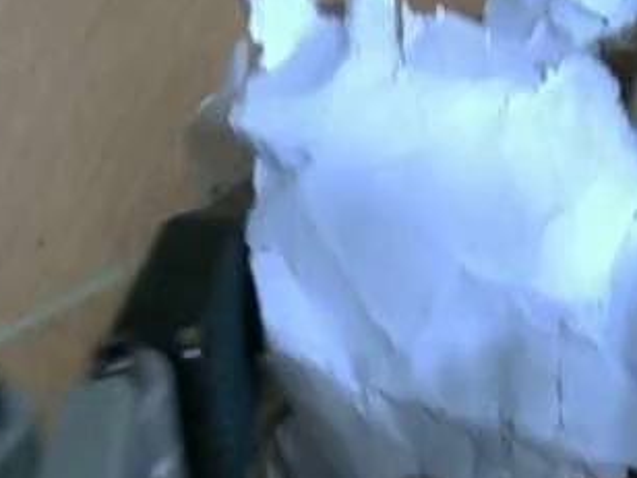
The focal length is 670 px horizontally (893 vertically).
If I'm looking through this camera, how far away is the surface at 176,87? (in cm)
19.2cm

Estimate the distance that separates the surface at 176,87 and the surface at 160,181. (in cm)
2.2cm

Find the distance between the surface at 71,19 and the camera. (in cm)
20.9cm

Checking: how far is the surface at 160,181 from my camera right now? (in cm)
18.4cm

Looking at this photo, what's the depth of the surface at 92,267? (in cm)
18.0cm

